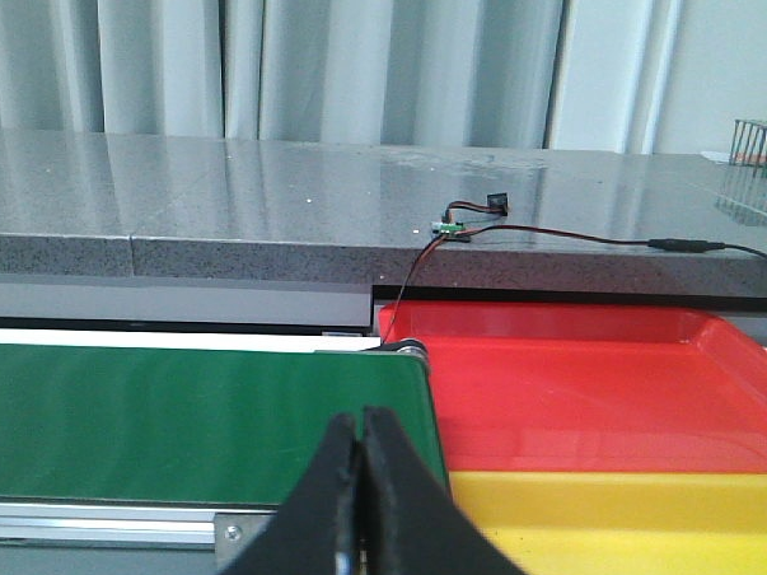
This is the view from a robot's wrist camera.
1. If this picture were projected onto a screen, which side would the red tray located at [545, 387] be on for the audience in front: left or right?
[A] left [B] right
B
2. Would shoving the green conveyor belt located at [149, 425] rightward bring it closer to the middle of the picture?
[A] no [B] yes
B
